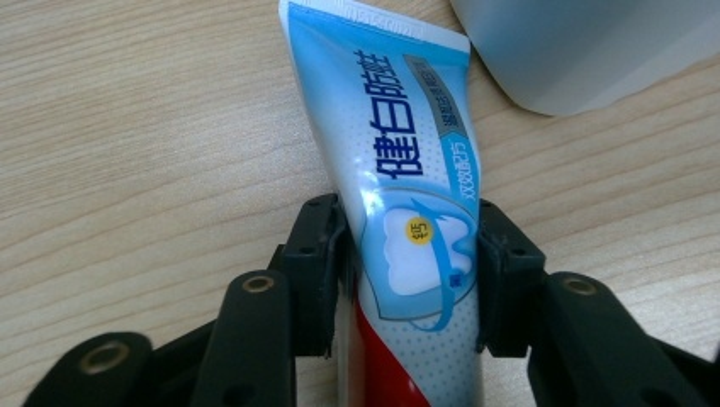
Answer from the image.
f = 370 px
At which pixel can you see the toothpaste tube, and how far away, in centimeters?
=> [399, 170], 7.7cm
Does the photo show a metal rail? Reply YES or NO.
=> NO.
